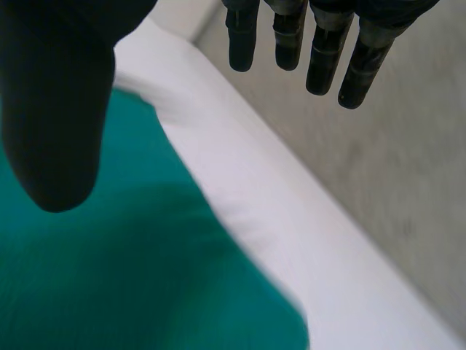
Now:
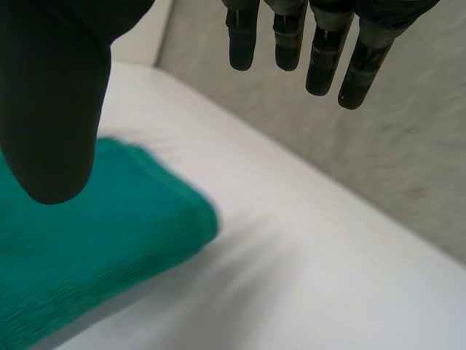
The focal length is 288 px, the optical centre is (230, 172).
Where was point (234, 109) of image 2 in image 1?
[256, 105]
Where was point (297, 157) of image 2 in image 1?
[304, 166]
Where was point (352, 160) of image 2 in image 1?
[356, 181]
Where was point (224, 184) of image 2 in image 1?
[230, 162]
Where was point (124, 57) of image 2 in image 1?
[166, 27]
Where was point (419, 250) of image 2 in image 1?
[397, 283]
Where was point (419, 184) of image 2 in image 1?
[414, 221]
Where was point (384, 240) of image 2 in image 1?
[366, 263]
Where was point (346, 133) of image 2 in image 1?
[358, 154]
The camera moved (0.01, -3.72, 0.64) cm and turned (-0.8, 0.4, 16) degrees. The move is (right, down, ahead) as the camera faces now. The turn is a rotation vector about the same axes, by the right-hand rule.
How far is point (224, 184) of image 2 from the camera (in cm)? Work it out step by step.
Same point in image 1: (230, 162)
Lens distortion: small
Corrected for the turn = (230, 162) rotated by (0.8, -0.4, -16) degrees = (225, 159)
Shift in y = 159 − 184 = -25 px
Pixels from centre = 159 − 172 = -13 px
Depth = (focal length × move down − pixels from centre × move ahead) ÷ shift = (288 × (-3.72) − (-13) × 0.64) ÷ (-25) = (-1071.36 − (-8.32)) ÷ (-25) = -1063.04 ÷ (-25) = 42.5 cm
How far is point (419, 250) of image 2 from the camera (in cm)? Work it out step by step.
Same point in image 1: (397, 283)
Lens distortion: small
Corrected for the turn = (397, 283) rotated by (0.8, -0.4, -16) degrees = (417, 228)
Shift in y = 228 − 250 = -22 px
Pixels from centre = 228 − 172 = 56 px
Depth = (focal length × move down − pixels from centre × move ahead) ÷ shift = (288 × (-3.72) − 56 × 0.64) ÷ (-22) = (-1071.36 − 35.84) ÷ (-22) = -1107.2 ÷ (-22) = 50.3 cm
